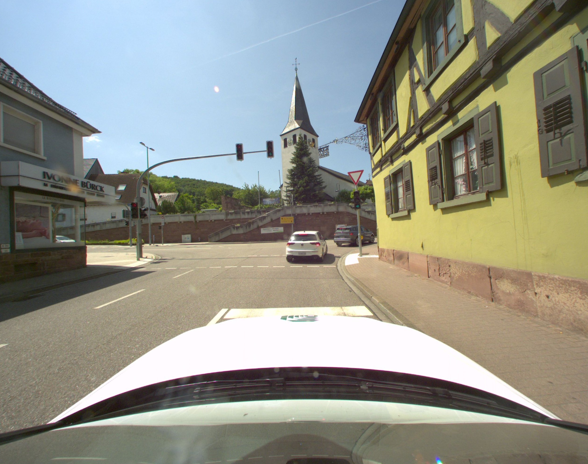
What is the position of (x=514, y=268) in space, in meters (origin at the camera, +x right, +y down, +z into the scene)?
(3.36, 0.55, 3.44)

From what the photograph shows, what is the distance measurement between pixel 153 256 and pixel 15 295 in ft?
30.8

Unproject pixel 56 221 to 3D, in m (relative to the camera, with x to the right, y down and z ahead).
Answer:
(-10.21, -0.45, 9.86)

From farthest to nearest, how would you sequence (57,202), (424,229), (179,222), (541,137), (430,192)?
(179,222)
(57,202)
(424,229)
(430,192)
(541,137)

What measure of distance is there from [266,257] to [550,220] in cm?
1110

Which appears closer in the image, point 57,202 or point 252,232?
point 57,202

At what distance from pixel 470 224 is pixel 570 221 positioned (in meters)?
1.62

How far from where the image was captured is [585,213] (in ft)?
8.39

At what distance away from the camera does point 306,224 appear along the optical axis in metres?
35.2

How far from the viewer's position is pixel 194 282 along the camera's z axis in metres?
7.03

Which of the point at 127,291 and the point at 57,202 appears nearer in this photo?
the point at 127,291

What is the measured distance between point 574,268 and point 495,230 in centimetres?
116

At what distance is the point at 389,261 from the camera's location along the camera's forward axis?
8.40 m

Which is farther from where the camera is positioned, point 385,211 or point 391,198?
point 385,211

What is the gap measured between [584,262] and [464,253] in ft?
6.41

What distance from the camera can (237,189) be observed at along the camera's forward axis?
58.6 m

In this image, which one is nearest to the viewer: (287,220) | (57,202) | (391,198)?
(391,198)

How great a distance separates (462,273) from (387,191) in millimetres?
4272

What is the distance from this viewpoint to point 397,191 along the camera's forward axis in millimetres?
7853

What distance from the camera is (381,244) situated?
9.17m

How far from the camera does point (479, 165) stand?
3.91 m

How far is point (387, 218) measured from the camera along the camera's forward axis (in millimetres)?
8409

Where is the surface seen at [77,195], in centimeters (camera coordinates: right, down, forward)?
(-901, -152, 953)
